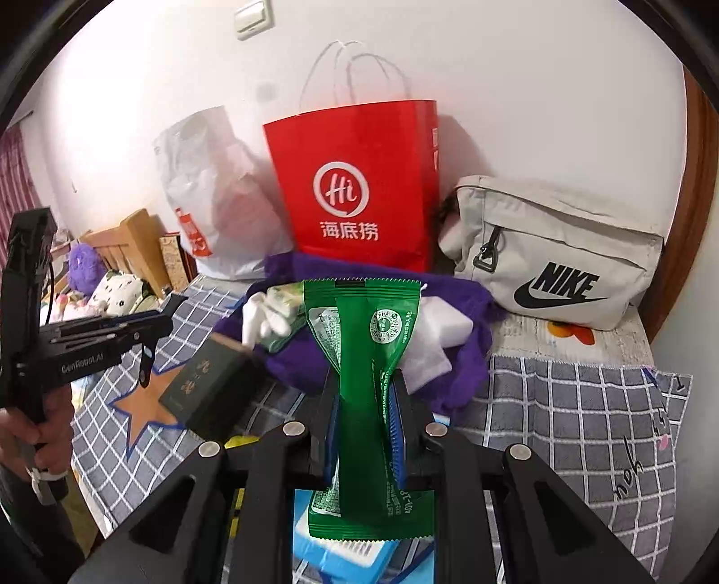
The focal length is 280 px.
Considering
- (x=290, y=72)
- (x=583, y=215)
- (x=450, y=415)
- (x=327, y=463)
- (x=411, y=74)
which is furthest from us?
(x=290, y=72)

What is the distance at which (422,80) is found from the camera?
1.013ft

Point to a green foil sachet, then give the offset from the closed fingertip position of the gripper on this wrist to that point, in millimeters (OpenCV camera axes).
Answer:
(364,360), offset (-1, -15, -22)

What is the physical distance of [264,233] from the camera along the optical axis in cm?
44.9

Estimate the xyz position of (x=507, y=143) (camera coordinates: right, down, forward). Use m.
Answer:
(0.218, -0.249, 0.330)

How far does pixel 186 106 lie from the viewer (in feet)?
1.43

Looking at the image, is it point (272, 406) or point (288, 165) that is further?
point (288, 165)

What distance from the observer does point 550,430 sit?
0.23 m

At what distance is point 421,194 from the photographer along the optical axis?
328 millimetres

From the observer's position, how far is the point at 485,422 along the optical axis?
9.88 inches

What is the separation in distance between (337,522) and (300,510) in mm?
124

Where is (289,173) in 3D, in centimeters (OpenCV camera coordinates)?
(-11.4, -19.9, 37.1)

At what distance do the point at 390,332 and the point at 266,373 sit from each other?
25.3 centimetres

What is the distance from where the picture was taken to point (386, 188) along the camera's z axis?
1.101ft

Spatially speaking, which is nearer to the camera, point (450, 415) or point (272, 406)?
point (450, 415)

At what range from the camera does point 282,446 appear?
6.7 cm

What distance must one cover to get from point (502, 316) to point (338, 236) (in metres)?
0.27

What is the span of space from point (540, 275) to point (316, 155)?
1.103 feet
